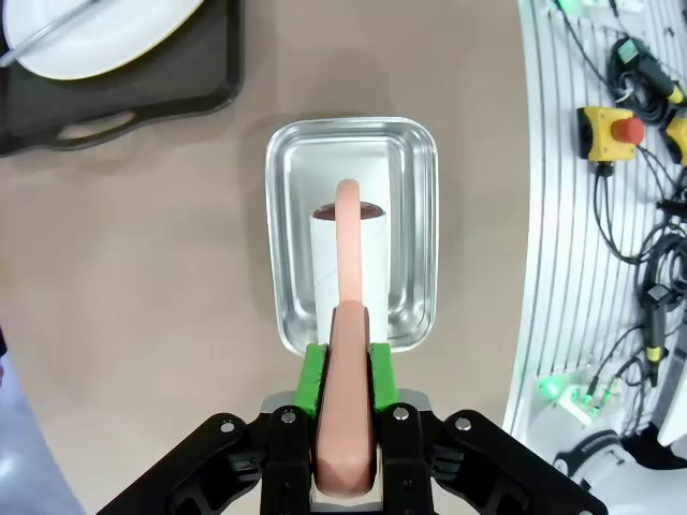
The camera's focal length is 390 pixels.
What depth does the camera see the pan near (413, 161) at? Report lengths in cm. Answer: approximately 31.5cm
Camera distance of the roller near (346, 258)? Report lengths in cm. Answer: approximately 18.0cm
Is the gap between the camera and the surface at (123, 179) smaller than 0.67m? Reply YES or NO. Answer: YES
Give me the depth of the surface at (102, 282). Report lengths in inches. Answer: approximately 13.0in
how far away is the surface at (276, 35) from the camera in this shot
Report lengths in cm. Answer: approximately 29.4cm
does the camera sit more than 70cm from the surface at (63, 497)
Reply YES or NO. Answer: YES
